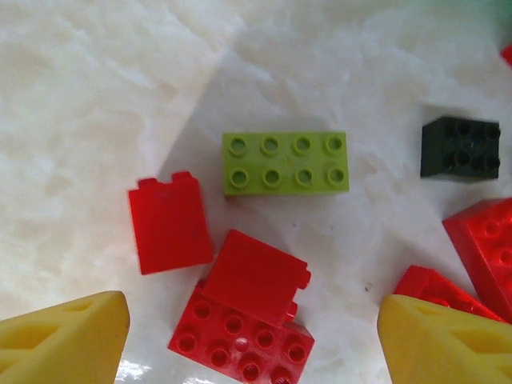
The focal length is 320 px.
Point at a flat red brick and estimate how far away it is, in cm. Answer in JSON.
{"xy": [241, 343], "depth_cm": 14.7}
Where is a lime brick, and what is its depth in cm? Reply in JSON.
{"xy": [286, 164], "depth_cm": 15.6}
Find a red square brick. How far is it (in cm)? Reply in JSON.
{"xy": [254, 276], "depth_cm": 13.9}
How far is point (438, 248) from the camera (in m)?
0.18
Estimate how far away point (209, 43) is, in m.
0.18
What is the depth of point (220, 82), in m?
0.18
